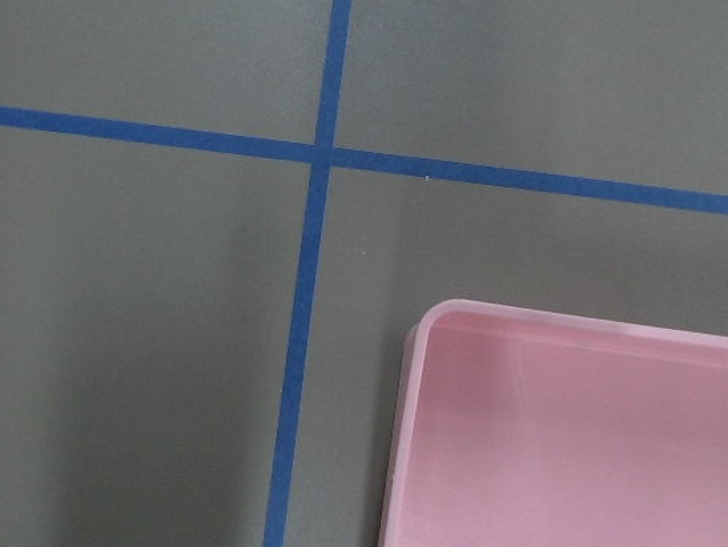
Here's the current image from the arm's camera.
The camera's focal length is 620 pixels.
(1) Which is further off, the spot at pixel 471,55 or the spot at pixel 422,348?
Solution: spot at pixel 471,55
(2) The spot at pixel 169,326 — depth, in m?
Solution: 0.317
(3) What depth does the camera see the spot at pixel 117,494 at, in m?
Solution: 0.311
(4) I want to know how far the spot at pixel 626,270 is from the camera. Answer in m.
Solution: 0.330
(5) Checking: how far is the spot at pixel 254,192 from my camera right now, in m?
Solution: 0.322
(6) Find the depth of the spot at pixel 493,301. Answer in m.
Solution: 0.326
